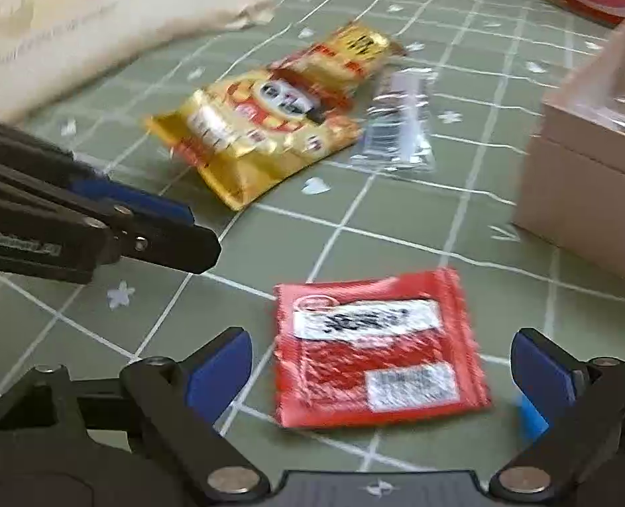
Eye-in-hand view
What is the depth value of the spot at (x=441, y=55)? 364 millimeters.
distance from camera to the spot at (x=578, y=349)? 174 millimeters.
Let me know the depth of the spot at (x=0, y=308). 214 millimeters.
